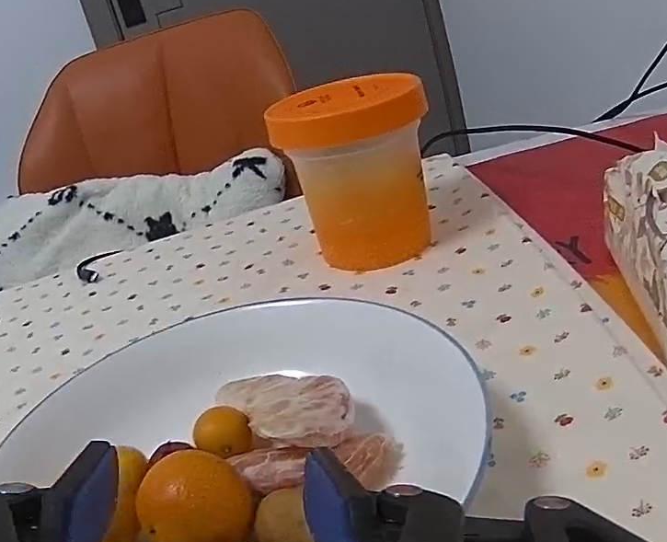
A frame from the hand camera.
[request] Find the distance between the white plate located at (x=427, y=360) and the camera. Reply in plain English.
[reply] The estimated depth of the white plate located at (x=427, y=360) from the camera is 27.8 centimetres.
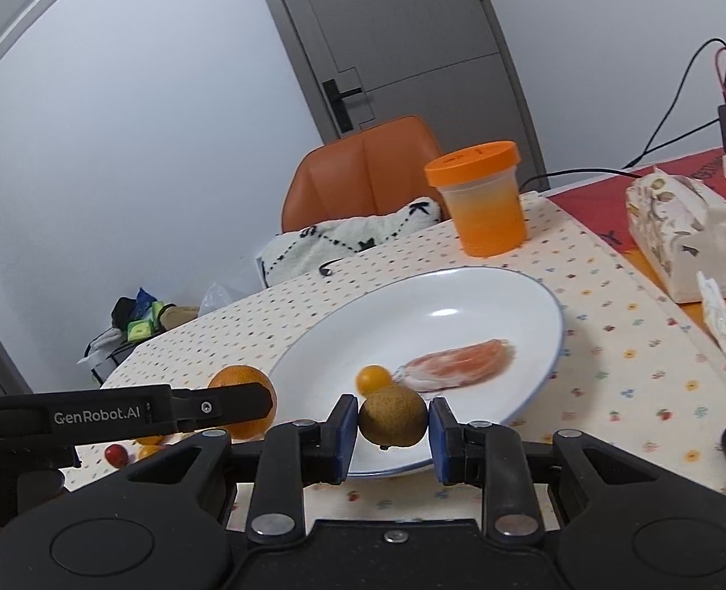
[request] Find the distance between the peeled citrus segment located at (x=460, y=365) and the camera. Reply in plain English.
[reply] The estimated depth of the peeled citrus segment located at (x=460, y=365) from the camera is 24.7 centimetres.
